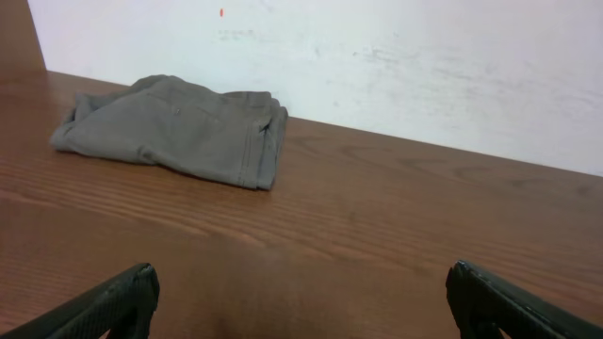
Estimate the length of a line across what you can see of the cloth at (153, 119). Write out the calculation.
Actual size ≈ 28.4 cm
Edge pixels: (76, 104), (281, 144)
Apparent size = √((281 − 76)² + (144 − 104)²) = 209 px
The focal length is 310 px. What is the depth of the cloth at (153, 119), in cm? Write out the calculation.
Distance = focal length × actual size / apparent size = 310 × 28.4 / 209 = 42.1 cm
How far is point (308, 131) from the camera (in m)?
0.57
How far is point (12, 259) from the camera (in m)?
0.26
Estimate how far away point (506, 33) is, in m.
0.50
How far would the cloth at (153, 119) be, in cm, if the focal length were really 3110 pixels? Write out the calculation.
Distance = focal length × actual size / apparent size = 3110 × 28.4 / 209 = 422.6 cm
